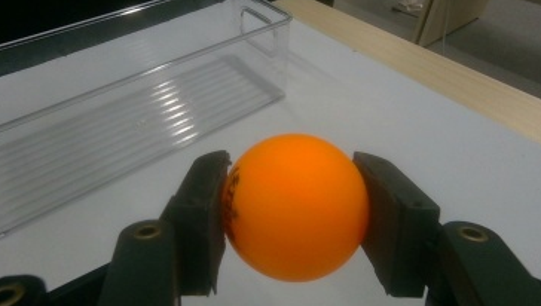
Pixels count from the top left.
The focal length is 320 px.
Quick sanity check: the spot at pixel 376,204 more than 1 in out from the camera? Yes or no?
Yes.
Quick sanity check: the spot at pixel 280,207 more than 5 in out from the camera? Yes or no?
No.
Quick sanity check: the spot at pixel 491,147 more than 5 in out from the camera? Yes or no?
Yes.
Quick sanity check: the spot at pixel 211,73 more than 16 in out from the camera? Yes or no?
No.
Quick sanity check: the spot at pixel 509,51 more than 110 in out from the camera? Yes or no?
No.
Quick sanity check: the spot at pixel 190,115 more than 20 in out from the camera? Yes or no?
No.
